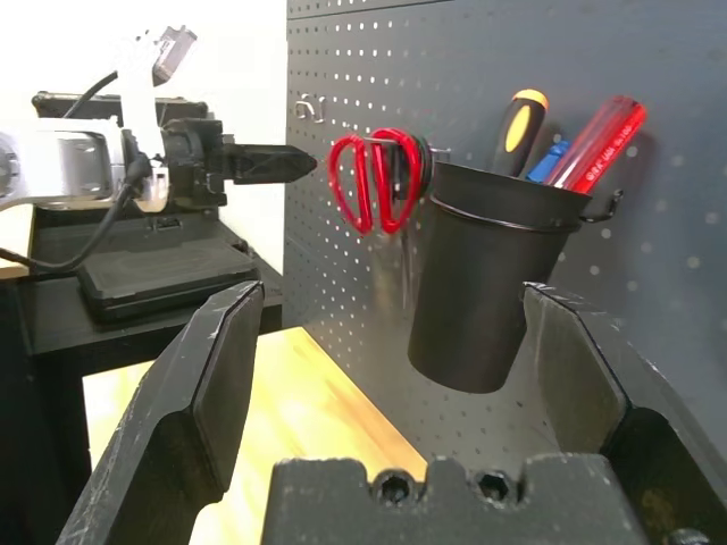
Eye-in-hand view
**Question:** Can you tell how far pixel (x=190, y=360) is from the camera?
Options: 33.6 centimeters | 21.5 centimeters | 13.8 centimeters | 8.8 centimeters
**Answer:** 8.8 centimeters

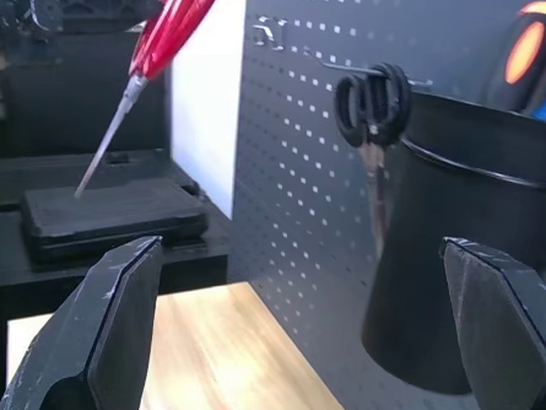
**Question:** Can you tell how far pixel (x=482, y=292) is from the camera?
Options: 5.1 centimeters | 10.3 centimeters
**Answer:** 10.3 centimeters

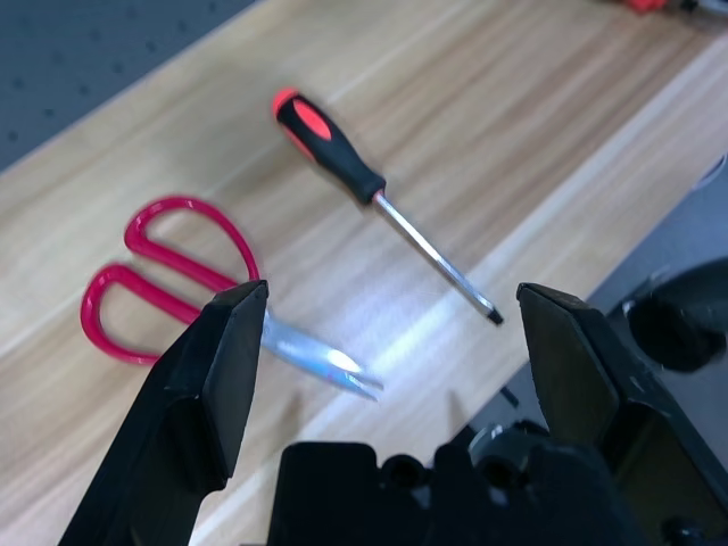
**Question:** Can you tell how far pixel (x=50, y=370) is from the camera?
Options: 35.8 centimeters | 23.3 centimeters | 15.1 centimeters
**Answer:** 23.3 centimeters

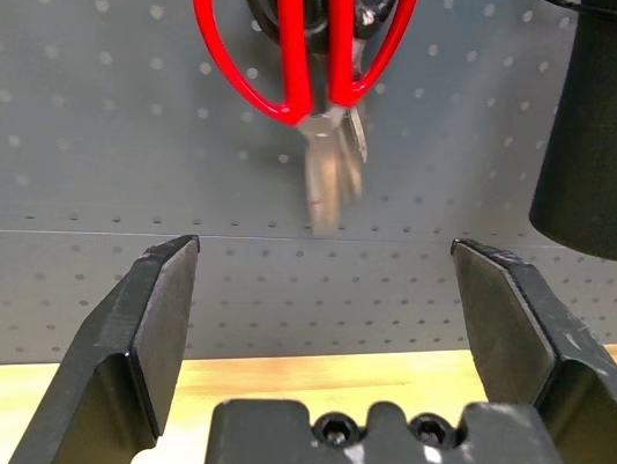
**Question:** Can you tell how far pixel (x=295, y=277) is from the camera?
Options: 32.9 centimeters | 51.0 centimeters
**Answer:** 32.9 centimeters

